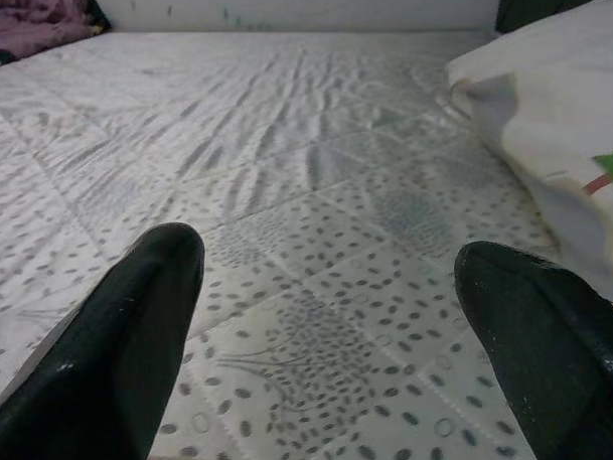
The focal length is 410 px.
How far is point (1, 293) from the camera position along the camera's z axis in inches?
11.72

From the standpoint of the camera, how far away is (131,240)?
0.350 metres

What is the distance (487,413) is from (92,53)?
1207 mm

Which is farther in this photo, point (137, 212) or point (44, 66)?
point (44, 66)

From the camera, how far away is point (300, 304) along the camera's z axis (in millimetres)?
283

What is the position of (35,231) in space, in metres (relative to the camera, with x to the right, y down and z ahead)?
(-0.243, 0.001, 0.365)

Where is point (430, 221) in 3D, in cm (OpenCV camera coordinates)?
(11.4, -0.8, 37.6)

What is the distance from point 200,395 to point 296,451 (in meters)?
0.061

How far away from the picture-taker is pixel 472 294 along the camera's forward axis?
95 mm

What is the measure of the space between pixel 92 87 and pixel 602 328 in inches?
35.38

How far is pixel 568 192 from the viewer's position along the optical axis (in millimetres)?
302

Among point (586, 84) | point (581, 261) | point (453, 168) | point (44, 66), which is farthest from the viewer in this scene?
point (44, 66)

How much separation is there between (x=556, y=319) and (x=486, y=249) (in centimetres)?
2.8

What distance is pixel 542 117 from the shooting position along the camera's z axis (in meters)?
0.362

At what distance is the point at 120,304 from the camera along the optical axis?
0.066 meters

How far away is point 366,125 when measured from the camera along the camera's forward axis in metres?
0.587

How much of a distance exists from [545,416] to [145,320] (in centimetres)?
7.0

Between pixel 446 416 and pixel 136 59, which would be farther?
pixel 136 59

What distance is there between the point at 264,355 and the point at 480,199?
11.11 inches

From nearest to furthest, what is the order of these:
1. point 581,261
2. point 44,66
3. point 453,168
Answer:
1. point 581,261
2. point 453,168
3. point 44,66

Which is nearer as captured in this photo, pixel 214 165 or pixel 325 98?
pixel 214 165

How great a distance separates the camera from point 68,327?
0.206ft

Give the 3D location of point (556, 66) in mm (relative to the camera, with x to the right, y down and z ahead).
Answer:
(237, -155, 384)
